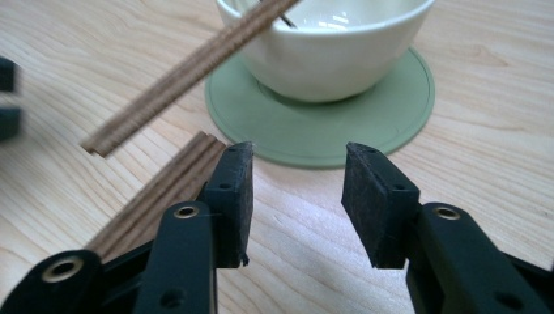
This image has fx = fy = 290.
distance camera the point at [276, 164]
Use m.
Close to 0.167 m.
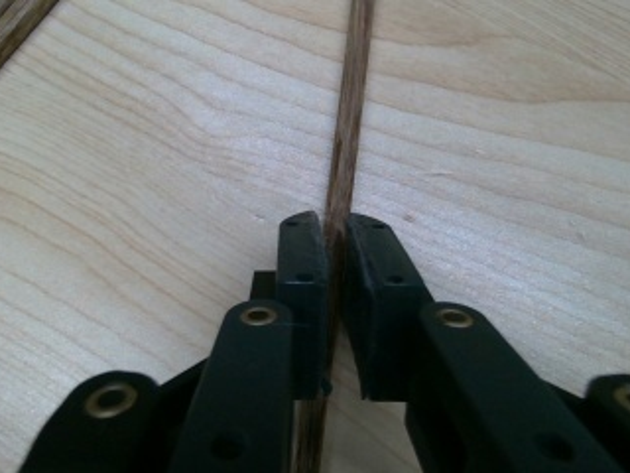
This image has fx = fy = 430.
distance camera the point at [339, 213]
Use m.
Close to 0.109 m.
